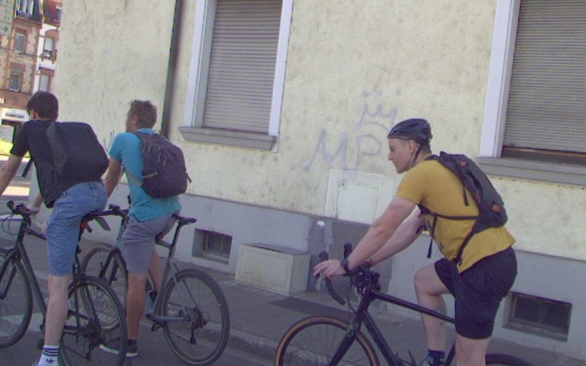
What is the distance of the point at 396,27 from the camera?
7.32m

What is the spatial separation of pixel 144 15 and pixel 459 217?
7.04 meters

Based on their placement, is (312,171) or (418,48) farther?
(312,171)

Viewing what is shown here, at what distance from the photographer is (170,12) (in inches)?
363

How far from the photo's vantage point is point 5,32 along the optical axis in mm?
11212

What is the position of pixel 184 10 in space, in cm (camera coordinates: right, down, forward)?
(-143, -220, 903)

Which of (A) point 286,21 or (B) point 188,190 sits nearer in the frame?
(B) point 188,190

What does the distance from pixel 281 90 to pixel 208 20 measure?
1565 mm

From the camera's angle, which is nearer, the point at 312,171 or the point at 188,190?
the point at 188,190

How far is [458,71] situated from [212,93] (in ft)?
11.1

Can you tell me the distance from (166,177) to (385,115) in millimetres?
3164

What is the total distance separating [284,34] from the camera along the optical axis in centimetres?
813

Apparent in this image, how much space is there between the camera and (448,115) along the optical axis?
23.0ft

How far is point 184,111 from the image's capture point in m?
8.98

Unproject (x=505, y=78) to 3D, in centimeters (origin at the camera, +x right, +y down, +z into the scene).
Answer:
(213, -101, 667)

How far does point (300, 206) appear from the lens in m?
7.93

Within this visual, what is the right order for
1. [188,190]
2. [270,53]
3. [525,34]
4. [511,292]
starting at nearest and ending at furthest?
[511,292] → [188,190] → [525,34] → [270,53]

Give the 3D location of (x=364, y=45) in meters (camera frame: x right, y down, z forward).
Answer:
(0.81, -1.48, 7.55)

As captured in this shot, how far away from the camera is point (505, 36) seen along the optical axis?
667 centimetres

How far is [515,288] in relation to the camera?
3449mm

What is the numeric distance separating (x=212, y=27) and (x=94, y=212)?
5.09m

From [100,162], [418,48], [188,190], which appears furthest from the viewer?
[418,48]

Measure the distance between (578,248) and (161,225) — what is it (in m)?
3.84
